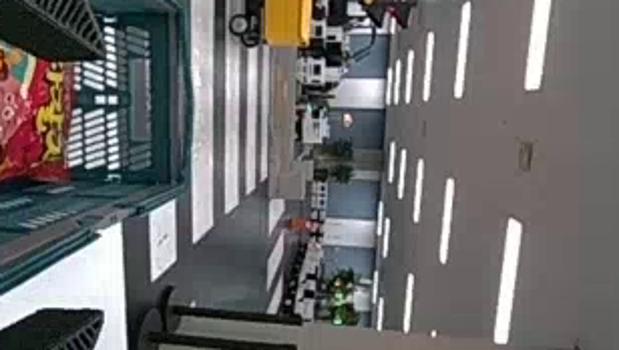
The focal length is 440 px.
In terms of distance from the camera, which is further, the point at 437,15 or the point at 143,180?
the point at 437,15

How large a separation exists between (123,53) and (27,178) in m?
0.162

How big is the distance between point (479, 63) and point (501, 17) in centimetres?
69.5

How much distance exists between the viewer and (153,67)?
0.446 m

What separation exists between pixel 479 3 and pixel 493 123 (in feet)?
5.729

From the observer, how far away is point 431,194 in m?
7.724

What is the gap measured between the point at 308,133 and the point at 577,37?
625.3 cm

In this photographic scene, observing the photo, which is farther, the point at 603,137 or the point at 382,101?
the point at 382,101

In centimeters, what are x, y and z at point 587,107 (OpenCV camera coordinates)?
(184.8, -44.9, 309.7)

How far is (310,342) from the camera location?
2864 mm

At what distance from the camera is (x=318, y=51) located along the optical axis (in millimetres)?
9043

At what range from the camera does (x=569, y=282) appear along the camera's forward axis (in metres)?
3.164

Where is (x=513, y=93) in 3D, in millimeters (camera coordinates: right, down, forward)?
(1938, -779, 4387)

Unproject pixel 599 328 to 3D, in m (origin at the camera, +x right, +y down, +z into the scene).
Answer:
(1.760, 0.942, 2.798)

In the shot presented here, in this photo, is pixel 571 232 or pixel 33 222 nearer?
pixel 33 222

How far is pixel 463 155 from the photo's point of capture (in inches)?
232.89

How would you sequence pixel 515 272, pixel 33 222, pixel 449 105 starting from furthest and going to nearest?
pixel 449 105 → pixel 515 272 → pixel 33 222

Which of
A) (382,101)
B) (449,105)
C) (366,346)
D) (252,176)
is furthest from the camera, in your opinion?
(382,101)

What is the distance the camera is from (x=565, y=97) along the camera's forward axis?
3399mm

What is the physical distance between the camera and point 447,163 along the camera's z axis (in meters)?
6.756

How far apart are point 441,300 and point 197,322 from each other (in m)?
4.485

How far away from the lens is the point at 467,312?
528.5 cm

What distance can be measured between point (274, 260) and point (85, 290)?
285.37 inches
